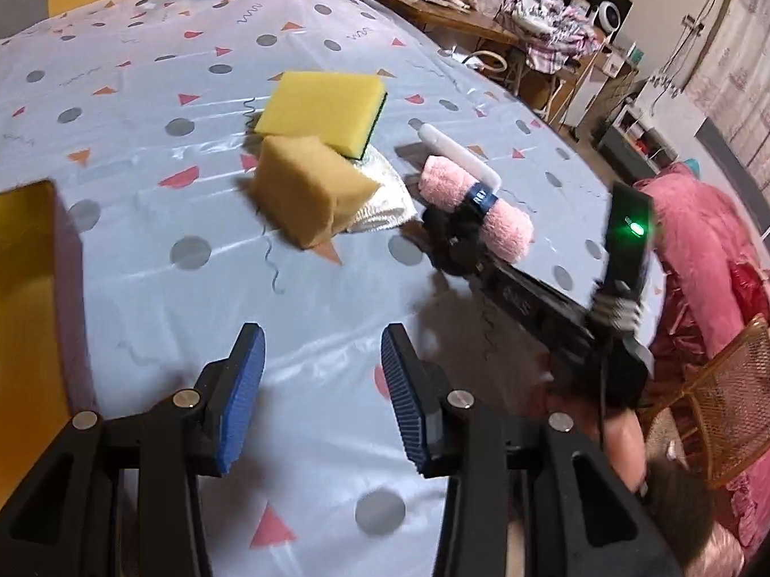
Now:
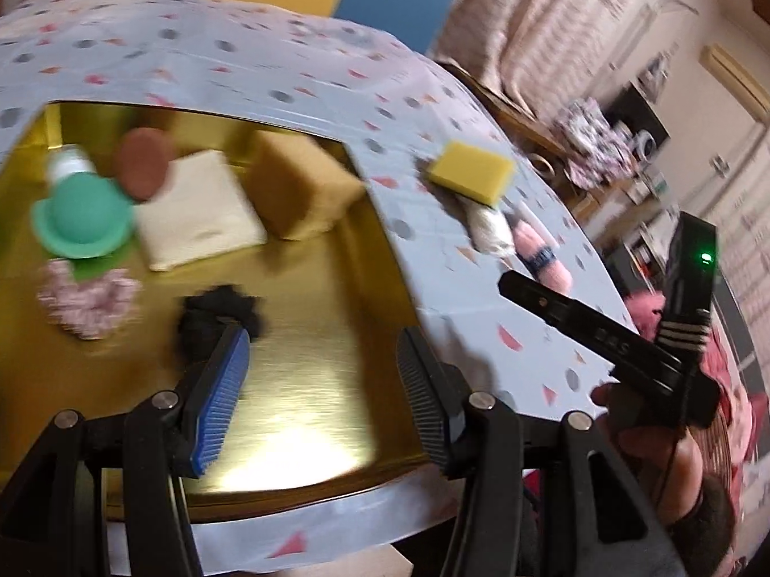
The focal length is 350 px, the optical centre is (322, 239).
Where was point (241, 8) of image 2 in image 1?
[86, 13]
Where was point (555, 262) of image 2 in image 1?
[497, 202]
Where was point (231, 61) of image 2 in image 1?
[37, 92]
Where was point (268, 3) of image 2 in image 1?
out of view
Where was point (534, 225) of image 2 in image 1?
[455, 158]
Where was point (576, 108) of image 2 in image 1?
out of view
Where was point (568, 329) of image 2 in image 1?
moved
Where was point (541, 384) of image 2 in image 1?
hidden
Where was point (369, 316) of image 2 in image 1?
hidden
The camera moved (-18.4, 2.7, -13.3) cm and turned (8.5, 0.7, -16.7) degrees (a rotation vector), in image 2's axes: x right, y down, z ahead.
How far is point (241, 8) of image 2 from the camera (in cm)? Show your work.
Same point in image 1: (86, 13)
Lens distortion: too large to triangulate
Estimated depth: about 76.3 cm
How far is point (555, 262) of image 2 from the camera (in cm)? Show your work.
Same point in image 1: (497, 202)
Lens distortion: too large to triangulate
Estimated depth: about 41.9 cm
